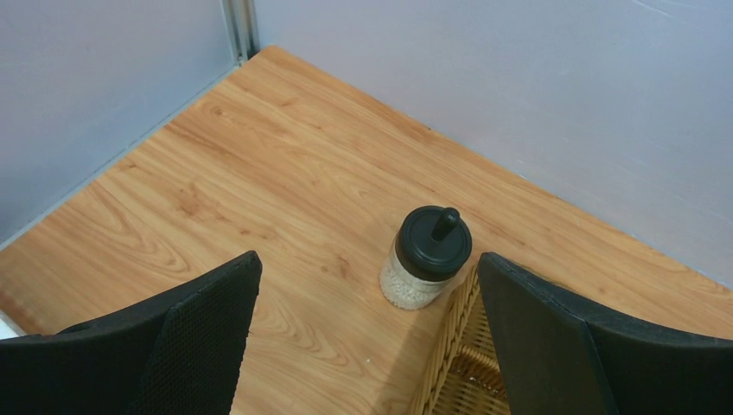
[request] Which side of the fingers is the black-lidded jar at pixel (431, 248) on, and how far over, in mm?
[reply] 47 right
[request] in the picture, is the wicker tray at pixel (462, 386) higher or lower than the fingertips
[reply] lower
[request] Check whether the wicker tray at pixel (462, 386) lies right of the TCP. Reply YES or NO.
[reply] YES
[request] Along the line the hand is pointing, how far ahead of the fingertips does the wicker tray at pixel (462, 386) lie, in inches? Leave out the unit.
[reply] 0.7
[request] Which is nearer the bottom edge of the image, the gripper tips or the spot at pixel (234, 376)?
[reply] the spot at pixel (234, 376)
